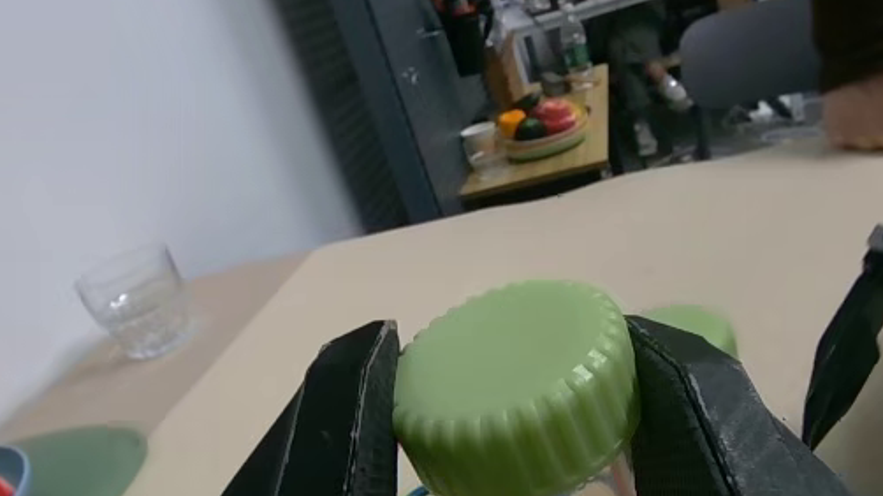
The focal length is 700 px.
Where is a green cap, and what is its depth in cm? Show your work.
Location: (518, 407)
Opposite edges: (397, 429), (633, 362)
Span in pixels = √((633 - 397)² + (429 - 362)²) = 245 px
Actual span ≈ 2.9 cm
Depth = focal length × actual span / span in pixels = 700 × 2.9 / 245 = 8.3 cm
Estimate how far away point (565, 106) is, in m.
1.340
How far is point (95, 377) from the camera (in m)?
0.610
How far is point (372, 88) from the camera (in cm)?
108.5
